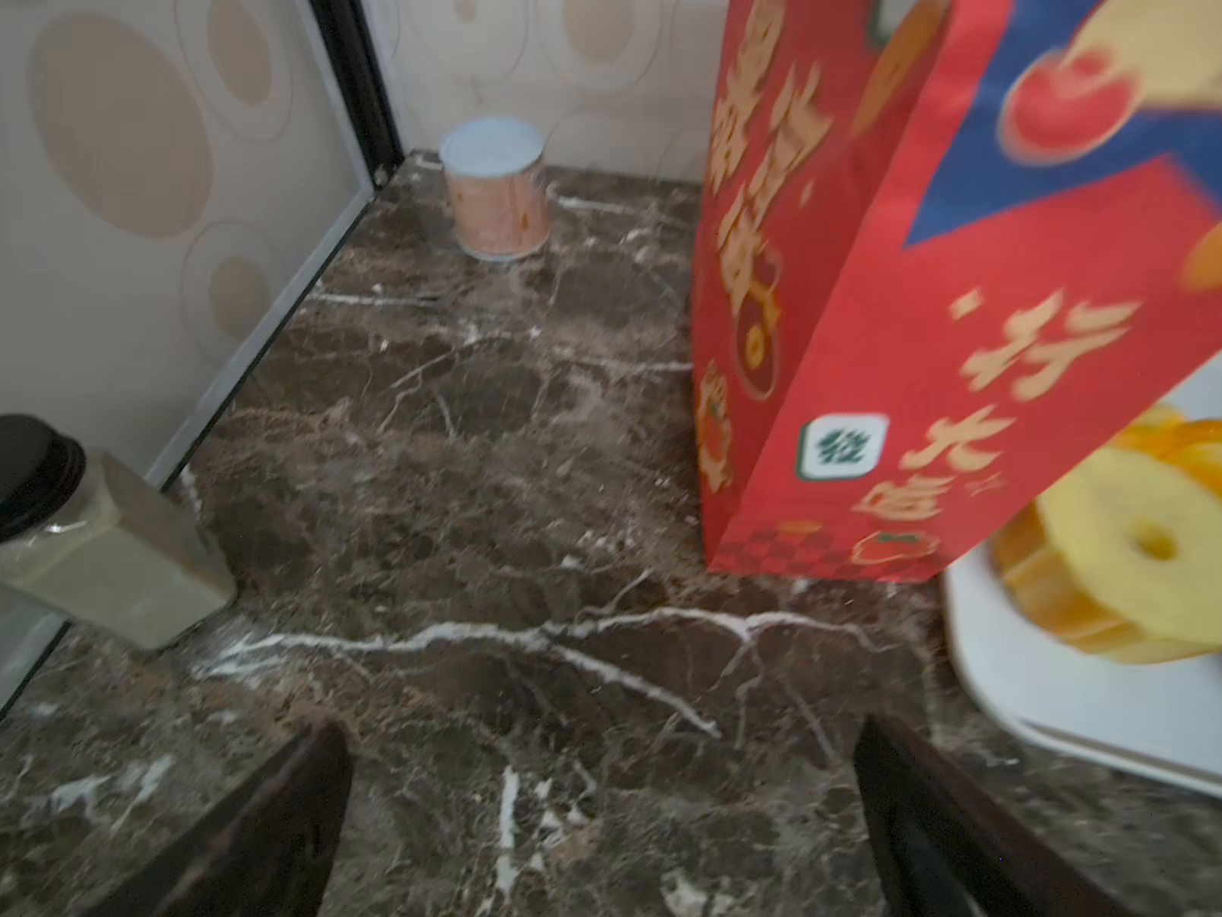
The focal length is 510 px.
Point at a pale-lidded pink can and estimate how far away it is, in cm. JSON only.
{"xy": [495, 147], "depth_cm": 36.6}
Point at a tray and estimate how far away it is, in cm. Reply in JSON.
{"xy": [1182, 724], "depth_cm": 22.4}
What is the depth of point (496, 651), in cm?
24.1
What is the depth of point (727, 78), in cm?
23.2
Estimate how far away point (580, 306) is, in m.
0.370
